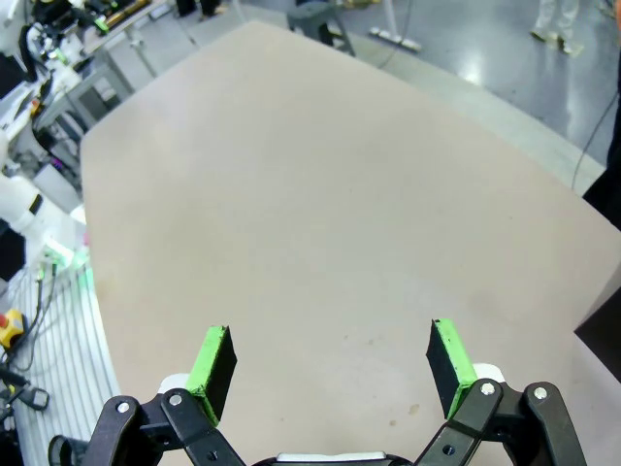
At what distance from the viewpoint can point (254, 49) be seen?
2.468ft

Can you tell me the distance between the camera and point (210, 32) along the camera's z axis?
124.57 inches

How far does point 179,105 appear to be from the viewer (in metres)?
0.71

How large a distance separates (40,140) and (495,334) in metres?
2.42

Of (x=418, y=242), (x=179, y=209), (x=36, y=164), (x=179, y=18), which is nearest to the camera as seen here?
(x=418, y=242)

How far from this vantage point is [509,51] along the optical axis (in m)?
1.90

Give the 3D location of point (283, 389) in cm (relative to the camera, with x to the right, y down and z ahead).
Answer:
(-2.7, 15.0, 33.5)

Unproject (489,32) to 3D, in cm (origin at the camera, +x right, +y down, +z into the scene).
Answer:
(134.0, -156.1, 207.6)

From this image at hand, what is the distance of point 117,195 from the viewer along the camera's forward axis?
0.60 metres

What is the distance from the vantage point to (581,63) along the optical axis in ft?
5.51

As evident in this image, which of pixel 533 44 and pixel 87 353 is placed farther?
pixel 533 44

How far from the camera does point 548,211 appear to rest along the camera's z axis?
0.34 metres

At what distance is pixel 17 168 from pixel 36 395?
1891 mm

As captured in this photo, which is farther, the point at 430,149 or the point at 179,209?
the point at 179,209

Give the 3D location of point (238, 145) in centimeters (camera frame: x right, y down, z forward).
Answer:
(-11.9, -15.8, 56.0)

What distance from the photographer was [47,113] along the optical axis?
5.165 feet

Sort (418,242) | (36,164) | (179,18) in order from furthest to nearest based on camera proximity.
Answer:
(179,18), (36,164), (418,242)

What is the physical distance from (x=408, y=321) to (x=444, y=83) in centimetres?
195.2

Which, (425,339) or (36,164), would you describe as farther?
(36,164)

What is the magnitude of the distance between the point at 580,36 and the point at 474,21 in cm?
92.1

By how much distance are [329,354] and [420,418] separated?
111 millimetres

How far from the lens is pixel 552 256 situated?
0.32m

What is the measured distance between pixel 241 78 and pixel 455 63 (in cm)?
184.3
